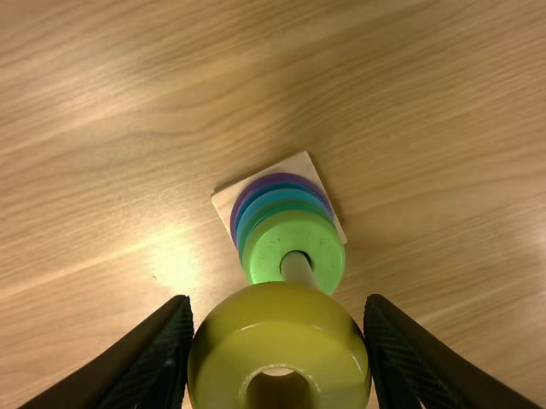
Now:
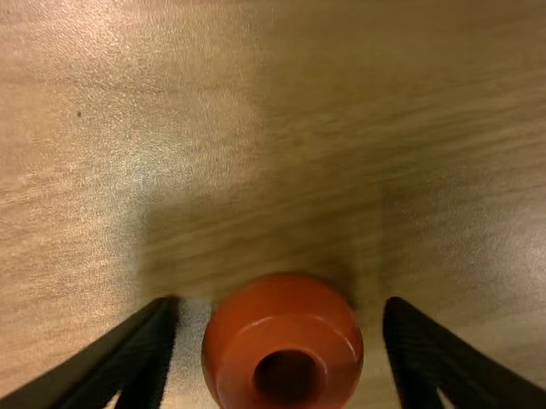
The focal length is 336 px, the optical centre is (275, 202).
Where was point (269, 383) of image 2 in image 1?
moved
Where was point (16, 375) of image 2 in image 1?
out of view
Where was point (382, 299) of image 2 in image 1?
on the gripper
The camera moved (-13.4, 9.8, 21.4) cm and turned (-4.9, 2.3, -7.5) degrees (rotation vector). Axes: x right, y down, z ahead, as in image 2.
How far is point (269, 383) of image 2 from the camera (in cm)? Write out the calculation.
Same point in image 1: it moved, so can't triangulate
Estimated depth ~ 8.3 cm
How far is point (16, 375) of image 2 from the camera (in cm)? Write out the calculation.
Same point in image 1: out of view, so can't triangulate
Estimated depth ~ 9.8 cm
